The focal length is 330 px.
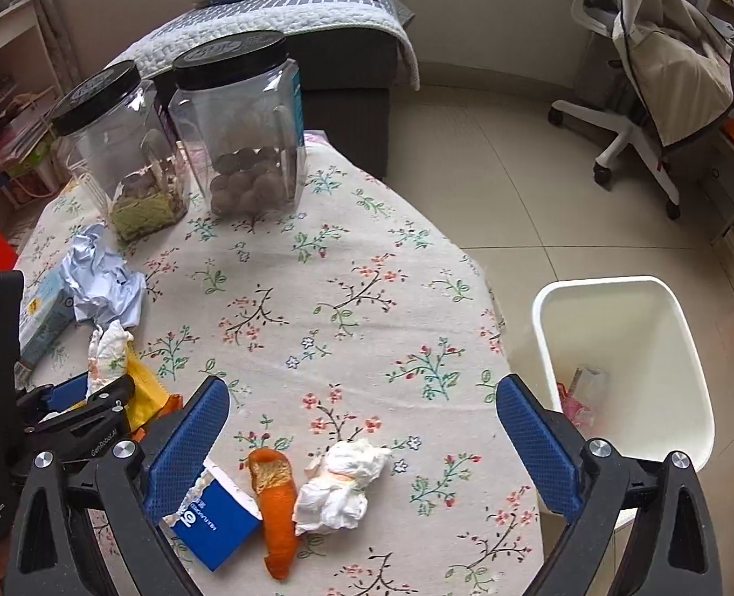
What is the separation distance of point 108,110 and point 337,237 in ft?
0.751

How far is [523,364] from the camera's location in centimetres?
24.9

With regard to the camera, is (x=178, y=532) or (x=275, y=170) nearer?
(x=178, y=532)

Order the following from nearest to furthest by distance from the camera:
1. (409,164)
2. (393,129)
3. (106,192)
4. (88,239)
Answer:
1. (88,239)
2. (106,192)
3. (409,164)
4. (393,129)

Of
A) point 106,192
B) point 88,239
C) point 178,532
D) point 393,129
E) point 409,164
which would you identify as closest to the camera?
point 178,532

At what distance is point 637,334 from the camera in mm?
307

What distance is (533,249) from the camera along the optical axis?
2.039 ft

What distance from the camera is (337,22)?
13.80 inches

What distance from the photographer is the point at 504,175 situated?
0.736m

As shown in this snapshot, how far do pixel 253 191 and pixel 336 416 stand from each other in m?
0.200

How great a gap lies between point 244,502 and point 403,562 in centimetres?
10.6

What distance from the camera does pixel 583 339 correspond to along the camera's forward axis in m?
0.334

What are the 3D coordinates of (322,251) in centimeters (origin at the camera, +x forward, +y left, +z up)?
(27.4, 3.7, 3.8)

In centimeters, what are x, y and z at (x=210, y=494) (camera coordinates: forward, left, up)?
(16.3, 9.5, -12.2)

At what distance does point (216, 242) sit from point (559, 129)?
1.137 m

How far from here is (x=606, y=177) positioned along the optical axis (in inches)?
28.73

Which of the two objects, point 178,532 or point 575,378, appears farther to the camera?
point 575,378

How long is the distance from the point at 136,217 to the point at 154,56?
1.175 ft

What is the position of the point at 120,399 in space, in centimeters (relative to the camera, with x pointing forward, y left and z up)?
(16.4, 15.9, -6.7)

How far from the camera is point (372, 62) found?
1.355 ft

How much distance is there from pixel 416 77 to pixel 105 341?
20.81 inches

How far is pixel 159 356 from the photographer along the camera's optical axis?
22.4cm
